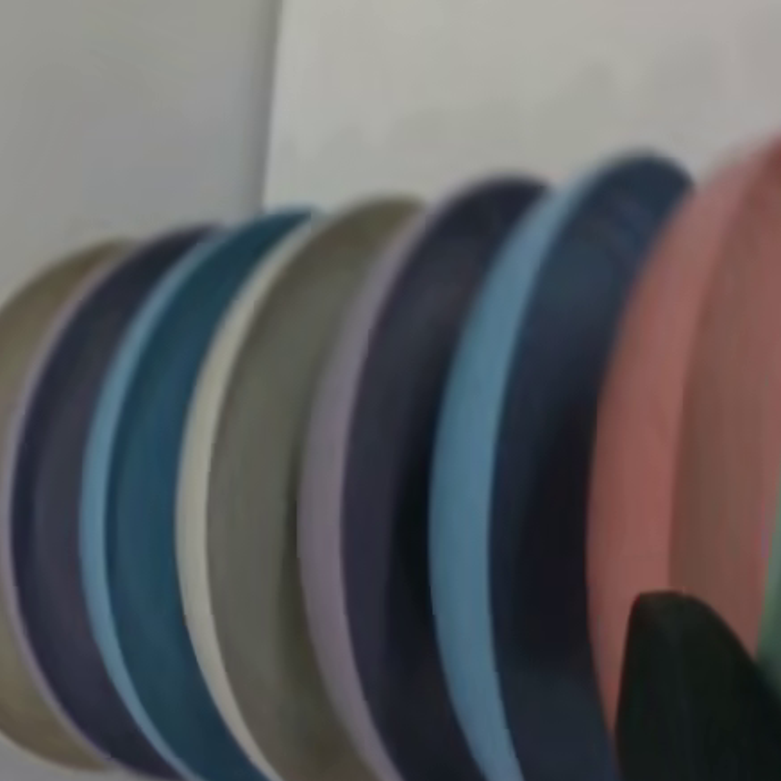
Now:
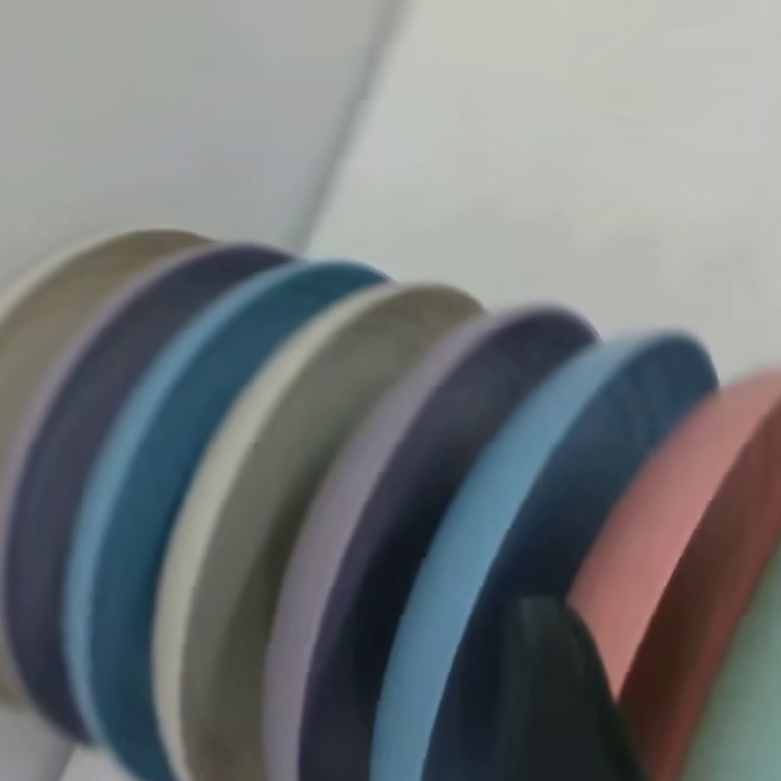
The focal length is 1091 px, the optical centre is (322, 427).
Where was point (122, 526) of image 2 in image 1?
[131, 535]
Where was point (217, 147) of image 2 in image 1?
[136, 140]
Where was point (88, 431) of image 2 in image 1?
[77, 455]
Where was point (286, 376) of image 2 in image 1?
[241, 329]
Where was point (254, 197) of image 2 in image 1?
[194, 177]
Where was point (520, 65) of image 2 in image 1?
out of view
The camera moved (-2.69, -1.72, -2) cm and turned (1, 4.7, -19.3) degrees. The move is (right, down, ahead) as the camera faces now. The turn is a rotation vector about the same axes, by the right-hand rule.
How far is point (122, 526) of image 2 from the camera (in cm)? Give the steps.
In image 1: (131, 535)
Lens distortion: small
Without the rotation = (131, 535) rotated by (-1, -4.7, 19.3) degrees = (10, 470)
Parallax in x = 10 - 122 = -112 px
Pixels from centre = 10 - 322 = -312 px
Depth = (focal length * move right - pixels from centre * move ahead) / parallax = (1091 * (-2.69) - (-312) * (-2)) / (-112) = (-2934.79 - 624) / (-112) = -3558.79 / (-112) = 31.8 cm
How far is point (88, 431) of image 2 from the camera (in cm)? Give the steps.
In image 1: (77, 455)
Lens distortion: small
Without the rotation = (77, 455) rotated by (-1, -4.7, 19.3) degrees = (-16, 375)
Parallax in x = -16 - 88 = -104 px
Pixels from centre = -16 - 322 = -338 px
Depth = (focal length * move right - pixels from centre * move ahead) / parallax = (1091 * (-2.69) - (-338) * (-2)) / (-104) = (-2934.79 - 676) / (-104) = -3610.79 / (-104) = 34.7 cm
